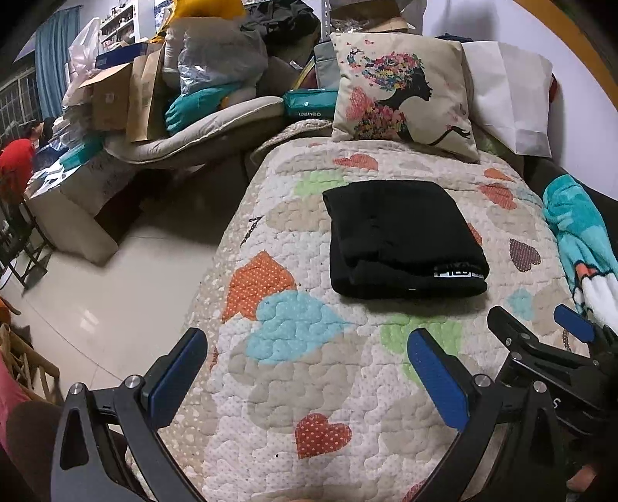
Operator: Tell me the distance between the camera and pixel [225, 111]. I need it in mm.
Robot: approximately 513 millimeters
Operator: Which is farther from the spot the photo was taken from, pixel [303, 385] or pixel [140, 297]?
Robot: pixel [140, 297]
Operator: I need to know: is pixel [334, 60] nearer the camera than pixel [235, 203] is? Reply YES or NO.
Robot: YES
Operator: Depth of pixel [335, 73] from the viewer (mm)?
Robot: approximately 663 millimeters
Operator: What distance separates pixel [372, 152] from the camera (mm)?
Robot: approximately 467 millimeters
Operator: I want to know how far pixel [372, 152] is from pixel [235, 203]. I need it in mm.
Robot: approximately 680 millimeters
